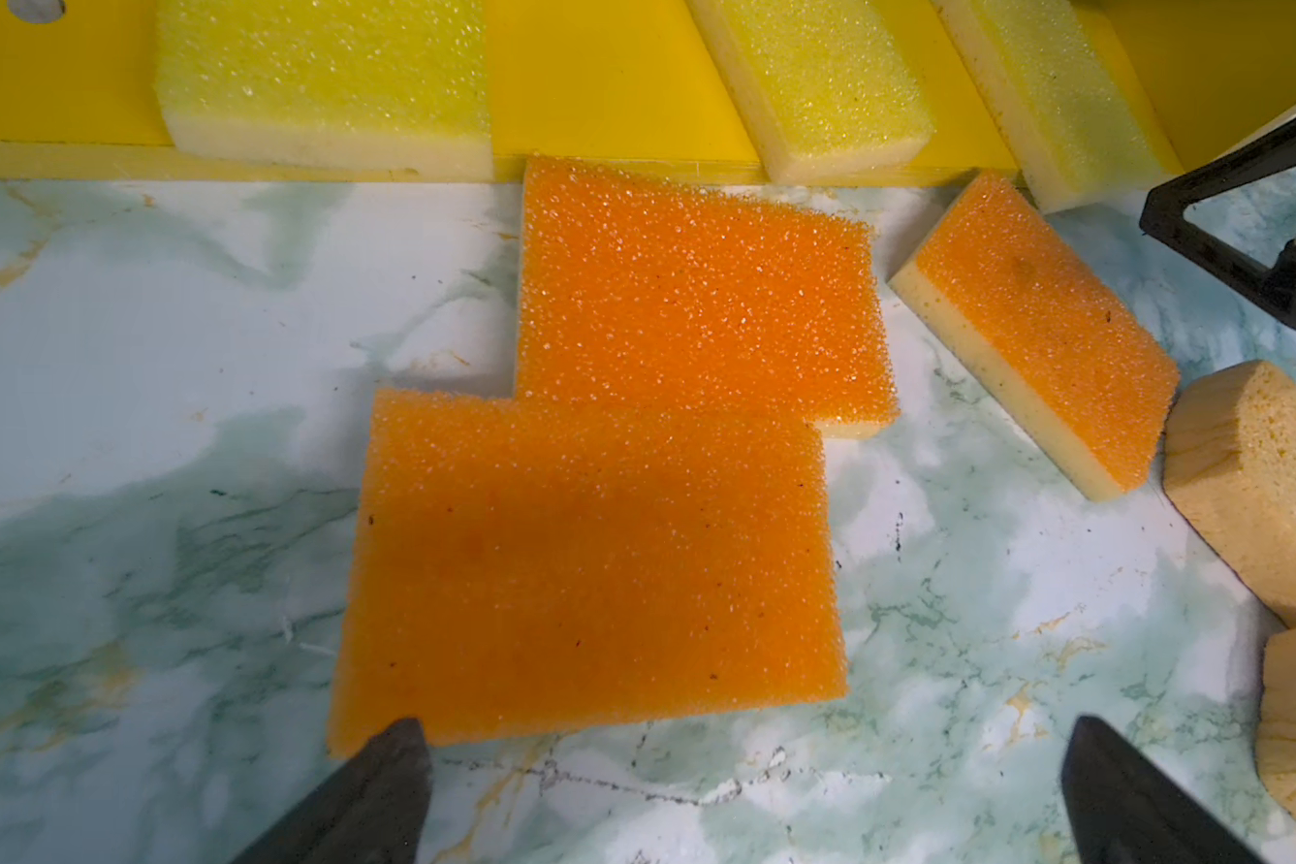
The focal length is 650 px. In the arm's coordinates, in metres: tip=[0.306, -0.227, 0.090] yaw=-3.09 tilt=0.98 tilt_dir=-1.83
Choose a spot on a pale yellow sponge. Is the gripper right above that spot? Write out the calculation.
Pale yellow sponge: pixel (318, 45)
Going straight down, the gripper lands at: (597, 738)
Error right in the picture ≈ -0.090 m
Error up in the picture ≈ 0.142 m
Picture right, in the arm's axes = (cos(yaw), sin(yaw)) = (cos(-3.09), sin(-3.09)) = (-0.999, -0.052)
Picture up, in the arm's axes = (-sin(yaw), cos(yaw)) = (0.052, -0.999)
Move = error right × picture right + error up × picture up = -0.090 × (-0.999, -0.052) + 0.142 × (0.052, -0.999) = (0.097, -0.137) m
New position = tip + move = (0.306, -0.227) + (0.097, -0.137) = (0.403, -0.364) m
Length of the move = √(0.097² + (-0.137)²) = 0.168 m
Lined up (within 0.02 m)? 0.168 ≥ 0.02, so no
